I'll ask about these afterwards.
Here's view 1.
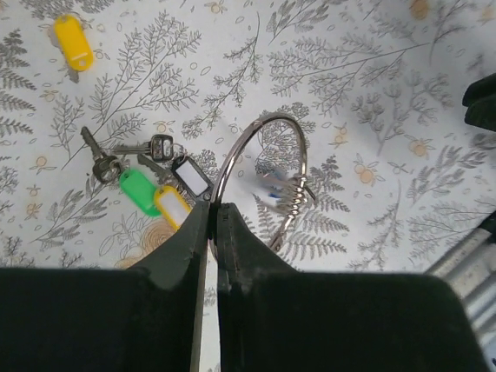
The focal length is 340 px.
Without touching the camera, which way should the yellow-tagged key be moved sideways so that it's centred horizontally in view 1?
right
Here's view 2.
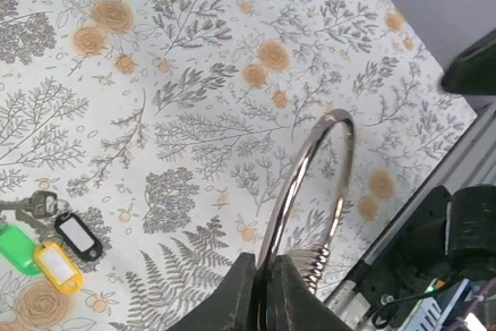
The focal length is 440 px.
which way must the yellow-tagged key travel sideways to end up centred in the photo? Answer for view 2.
right
